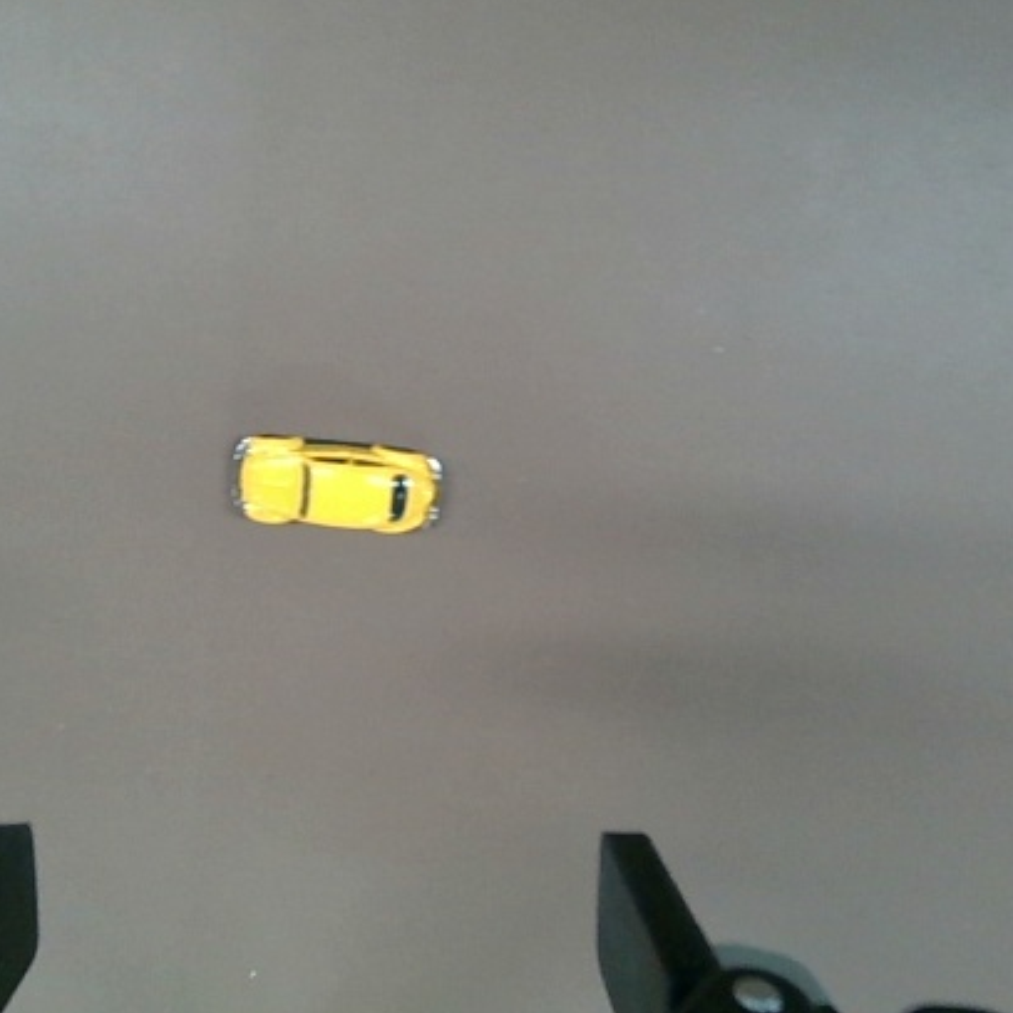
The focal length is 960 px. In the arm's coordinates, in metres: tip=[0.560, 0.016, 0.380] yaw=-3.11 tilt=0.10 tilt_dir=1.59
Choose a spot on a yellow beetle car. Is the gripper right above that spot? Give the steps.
Yellow beetle car: at (291, 480)
Spot straight below the gripper: (361, 476)
Offset right in the picture ≈ -0.037 m
Offset up in the picture ≈ -0.002 m
Picture right, in the arm's axes = (cos(yaw), sin(yaw)) = (cos(-3.11), sin(-3.11)) = (-1.000, -0.032)
Picture up, in the arm's axes = (-sin(yaw), cos(yaw)) = (0.032, -1.000)
Move = offset right × picture right + offset up × picture up = -0.037 × (-1.000, -0.032) + (-0.002) × (0.032, -1.000) = (0.037, 0.003) m
New position = tip + move = (0.560, 0.016) + (0.037, 0.003) = (0.597, 0.019) m
Length of the move = √(0.037² + 0.003²) = 0.037 m
Lined up (within 0.02 m)? 0.037 ≥ 0.02, so no
